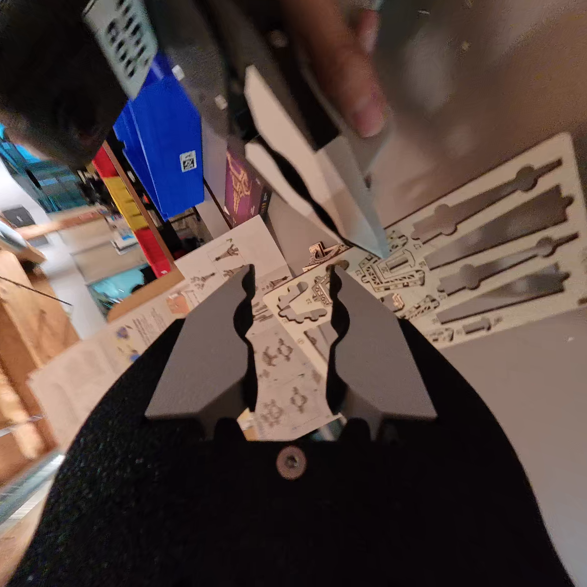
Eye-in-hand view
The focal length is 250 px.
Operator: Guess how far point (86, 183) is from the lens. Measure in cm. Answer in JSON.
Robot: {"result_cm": 198.0}
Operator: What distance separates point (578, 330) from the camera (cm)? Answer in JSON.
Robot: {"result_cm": 14.2}
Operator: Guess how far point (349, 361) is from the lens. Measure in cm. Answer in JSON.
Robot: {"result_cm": 7.7}
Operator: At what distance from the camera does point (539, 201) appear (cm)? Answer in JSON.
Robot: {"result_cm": 12.9}
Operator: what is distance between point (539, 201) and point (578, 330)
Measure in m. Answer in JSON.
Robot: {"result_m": 0.079}
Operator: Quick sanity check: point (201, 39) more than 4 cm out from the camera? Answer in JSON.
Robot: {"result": true}
